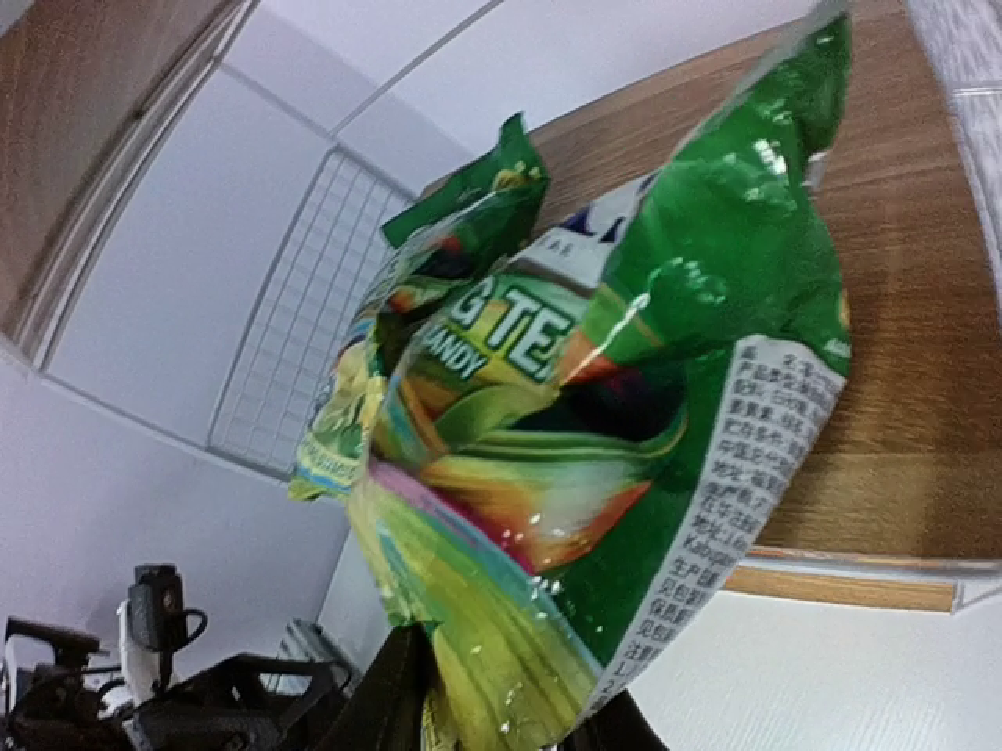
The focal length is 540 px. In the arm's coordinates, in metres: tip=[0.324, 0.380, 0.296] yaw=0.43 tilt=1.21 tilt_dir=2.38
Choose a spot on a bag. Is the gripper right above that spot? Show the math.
Bag: pixel (609, 438)
Going straight down, the gripper lands at: (815, 640)
Gap right in the image: about 0.043 m, ignoring height (the point only appears left of the landing spot because of the viewpoint)
Gap up in the image: about 0.023 m
Image right, in the arm's axes = (cos(yaw), sin(yaw)) = (cos(0.43), sin(0.43)) = (0.909, 0.417)
Image up, in the arm's axes = (-sin(yaw), cos(yaw)) = (-0.417, 0.909)
Move = gap right * image right + gap up * image up = 0.043 * (0.909, 0.417) + 0.023 * (-0.417, 0.909) = (0.029, 0.039) m
Target = tip + move = (0.324, 0.380) + (0.029, 0.039) = (0.353, 0.419) m
Length of the move = sqrt(0.029^2 + 0.039^2) = 0.049 m
Lined up (within 0.02 m)? 0.049 >= 0.02, so no
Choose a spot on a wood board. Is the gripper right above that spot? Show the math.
Wood board: pixel (893, 298)
Going straight down, the gripper lands at: (815, 640)
Gap right in the image: about 0.092 m
Gap up in the image: about 0.061 m
Image right, in the arm's axes = (cos(yaw), sin(yaw)) = (cos(0.43), sin(0.43)) = (0.909, 0.417)
Image up, in the arm's axes = (-sin(yaw), cos(yaw)) = (-0.417, 0.909)
Move = gap right * image right + gap up * image up = 0.092 * (0.909, 0.417) + 0.061 * (-0.417, 0.909) = (0.058, 0.094) m
Target = tip + move = (0.324, 0.380) + (0.058, 0.094) = (0.382, 0.474) m
Length of the move = sqrt(0.058^2 + 0.094^2) = 0.110 m
Lined up (within 0.02 m)? 0.110 >= 0.02, so no
